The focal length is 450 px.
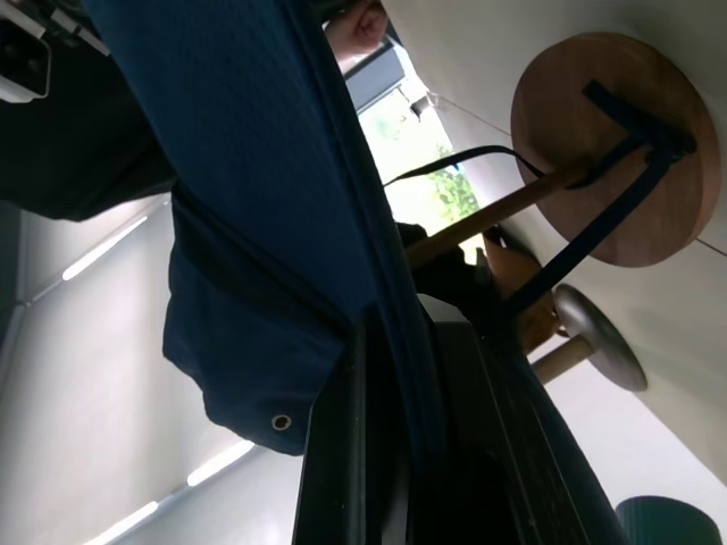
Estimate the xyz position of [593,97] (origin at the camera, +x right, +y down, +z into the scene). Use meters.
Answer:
(0.101, -0.078, 0.195)

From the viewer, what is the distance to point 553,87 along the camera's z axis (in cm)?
22.9

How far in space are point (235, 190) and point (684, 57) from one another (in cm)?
17.0

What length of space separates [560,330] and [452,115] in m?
0.305

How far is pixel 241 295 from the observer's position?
6.09 inches

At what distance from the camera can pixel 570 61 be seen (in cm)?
20.7

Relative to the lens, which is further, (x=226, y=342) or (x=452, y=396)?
(x=226, y=342)

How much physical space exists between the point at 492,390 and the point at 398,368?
0.048ft

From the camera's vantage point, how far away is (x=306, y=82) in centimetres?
6.2

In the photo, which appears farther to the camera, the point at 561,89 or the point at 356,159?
the point at 561,89

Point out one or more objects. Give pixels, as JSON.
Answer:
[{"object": "brim", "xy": [341, 204]}, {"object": "chin cord", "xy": [592, 228]}]

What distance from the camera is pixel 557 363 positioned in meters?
0.479

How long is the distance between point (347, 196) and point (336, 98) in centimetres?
1.4

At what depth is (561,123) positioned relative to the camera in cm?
23.8

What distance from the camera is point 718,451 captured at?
1.320 ft

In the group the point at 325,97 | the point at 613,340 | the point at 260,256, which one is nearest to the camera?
the point at 325,97

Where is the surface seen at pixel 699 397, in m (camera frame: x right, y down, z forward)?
(0.279, 0.103, 0.367)

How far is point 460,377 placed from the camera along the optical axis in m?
0.066
